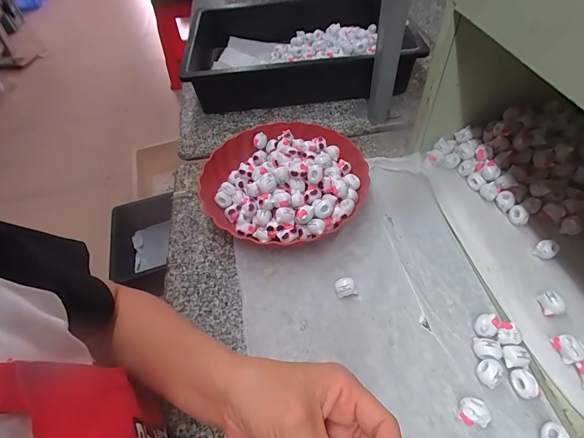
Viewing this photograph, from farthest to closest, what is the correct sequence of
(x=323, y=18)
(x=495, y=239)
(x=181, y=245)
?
(x=323, y=18)
(x=181, y=245)
(x=495, y=239)

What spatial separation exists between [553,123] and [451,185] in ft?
0.570

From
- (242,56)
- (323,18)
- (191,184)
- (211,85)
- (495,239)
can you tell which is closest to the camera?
(495,239)

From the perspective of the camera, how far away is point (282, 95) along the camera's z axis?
24.97 inches

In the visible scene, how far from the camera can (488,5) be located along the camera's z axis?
12.62 inches

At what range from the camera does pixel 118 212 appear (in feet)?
4.518

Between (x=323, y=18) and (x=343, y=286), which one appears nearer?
(x=343, y=286)

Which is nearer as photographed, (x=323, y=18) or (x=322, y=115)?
(x=322, y=115)

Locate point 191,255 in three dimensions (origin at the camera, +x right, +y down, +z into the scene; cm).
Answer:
(-14.2, 5.2, 45.6)

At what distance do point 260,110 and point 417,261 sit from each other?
430 millimetres

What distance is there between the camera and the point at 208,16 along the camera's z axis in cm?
78.8

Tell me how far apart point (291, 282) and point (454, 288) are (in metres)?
0.202

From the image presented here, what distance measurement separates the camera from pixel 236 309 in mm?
401

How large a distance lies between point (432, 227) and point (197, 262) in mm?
330

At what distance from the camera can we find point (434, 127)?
19.34 inches

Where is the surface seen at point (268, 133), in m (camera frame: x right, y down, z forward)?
(-0.042, -0.149, 0.558)

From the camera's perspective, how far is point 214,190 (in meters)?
0.502

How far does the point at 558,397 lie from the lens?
1.012 ft

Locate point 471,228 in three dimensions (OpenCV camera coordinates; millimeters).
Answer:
(241, 13, 433)

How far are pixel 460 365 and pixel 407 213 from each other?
20.6cm

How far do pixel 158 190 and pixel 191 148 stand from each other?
1.224m

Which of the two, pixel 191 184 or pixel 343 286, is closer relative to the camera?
pixel 343 286

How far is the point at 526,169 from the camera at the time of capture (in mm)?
463
